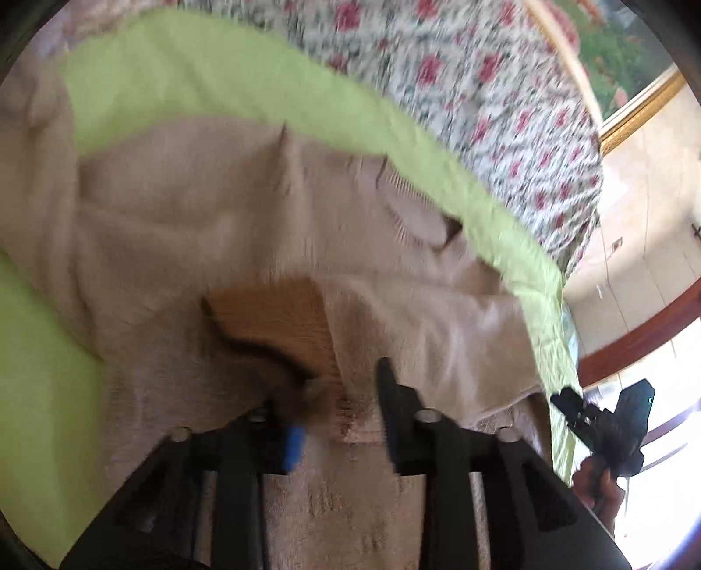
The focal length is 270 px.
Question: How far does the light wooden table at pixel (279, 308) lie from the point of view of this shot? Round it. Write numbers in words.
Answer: no light wooden table in this image

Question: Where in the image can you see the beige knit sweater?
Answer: (184, 210)

